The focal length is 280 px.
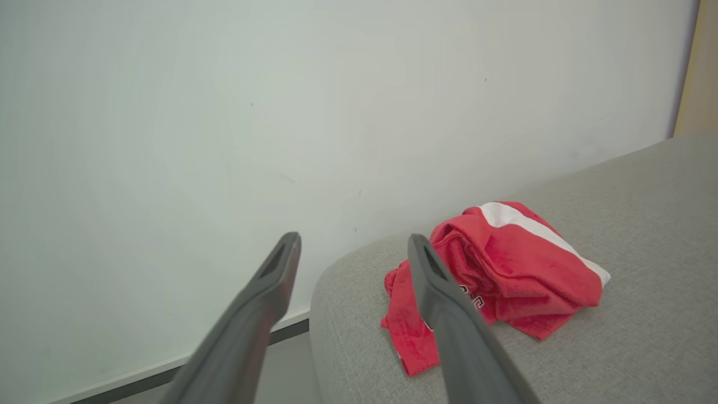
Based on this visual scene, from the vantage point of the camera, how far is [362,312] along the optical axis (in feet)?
1.069

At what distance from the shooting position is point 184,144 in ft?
1.707

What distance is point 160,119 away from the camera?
1.622 ft

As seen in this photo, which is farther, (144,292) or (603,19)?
(603,19)

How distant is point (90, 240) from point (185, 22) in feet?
1.485

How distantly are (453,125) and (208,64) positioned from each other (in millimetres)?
538

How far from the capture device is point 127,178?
0.512m

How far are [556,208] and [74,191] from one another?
32.27 inches

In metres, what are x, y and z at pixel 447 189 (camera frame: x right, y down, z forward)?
(0.239, -0.091, 0.736)

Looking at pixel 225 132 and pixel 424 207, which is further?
pixel 424 207

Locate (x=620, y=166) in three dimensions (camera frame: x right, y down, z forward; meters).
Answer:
(0.464, -0.100, 0.468)

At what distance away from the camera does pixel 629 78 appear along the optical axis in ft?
2.535

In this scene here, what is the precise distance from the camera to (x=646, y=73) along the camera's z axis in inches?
30.97

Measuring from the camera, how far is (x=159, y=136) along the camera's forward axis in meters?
0.503

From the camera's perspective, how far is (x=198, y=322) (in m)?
0.660

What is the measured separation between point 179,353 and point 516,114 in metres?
1.058

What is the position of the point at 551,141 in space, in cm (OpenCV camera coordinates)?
(55.5, -23.6, 77.2)

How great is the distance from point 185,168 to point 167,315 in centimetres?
35.2

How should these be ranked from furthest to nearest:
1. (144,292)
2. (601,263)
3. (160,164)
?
(144,292) → (160,164) → (601,263)

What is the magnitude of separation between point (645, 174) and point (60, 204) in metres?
1.009

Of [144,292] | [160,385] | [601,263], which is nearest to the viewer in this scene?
[601,263]

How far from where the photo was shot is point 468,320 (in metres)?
0.068

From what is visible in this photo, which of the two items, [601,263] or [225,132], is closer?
[601,263]
